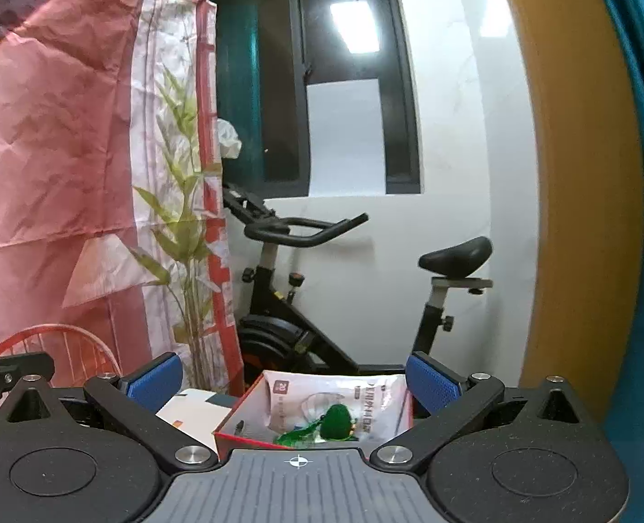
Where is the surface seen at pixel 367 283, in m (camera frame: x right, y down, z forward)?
(0.186, 0.087, 1.388)

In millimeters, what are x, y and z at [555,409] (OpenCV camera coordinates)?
(65, 39, 71)

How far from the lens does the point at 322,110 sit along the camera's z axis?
1467 millimetres

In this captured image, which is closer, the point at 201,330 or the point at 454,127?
the point at 201,330

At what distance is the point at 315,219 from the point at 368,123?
500 mm

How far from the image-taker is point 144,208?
708 millimetres

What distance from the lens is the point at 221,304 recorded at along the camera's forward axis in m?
1.034

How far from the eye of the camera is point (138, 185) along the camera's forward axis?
67.9cm

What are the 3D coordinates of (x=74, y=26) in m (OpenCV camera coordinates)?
(-0.465, -0.470, 0.414)

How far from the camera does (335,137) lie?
4.826ft

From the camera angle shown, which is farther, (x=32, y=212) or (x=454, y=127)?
(x=454, y=127)

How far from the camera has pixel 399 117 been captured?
139.3 centimetres

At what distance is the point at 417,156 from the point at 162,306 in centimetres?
116.0

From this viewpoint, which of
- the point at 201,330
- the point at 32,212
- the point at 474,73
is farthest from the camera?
the point at 474,73

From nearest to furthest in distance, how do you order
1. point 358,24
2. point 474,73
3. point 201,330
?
point 201,330, point 474,73, point 358,24

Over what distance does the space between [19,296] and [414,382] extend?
58.4 centimetres

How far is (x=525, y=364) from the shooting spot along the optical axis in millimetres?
752

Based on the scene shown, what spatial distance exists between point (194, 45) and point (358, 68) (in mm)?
816

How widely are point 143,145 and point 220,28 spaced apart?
133.8cm

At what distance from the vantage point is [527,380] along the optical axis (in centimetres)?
72.5

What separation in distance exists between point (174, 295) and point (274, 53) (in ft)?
4.363

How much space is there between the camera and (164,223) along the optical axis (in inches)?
30.59
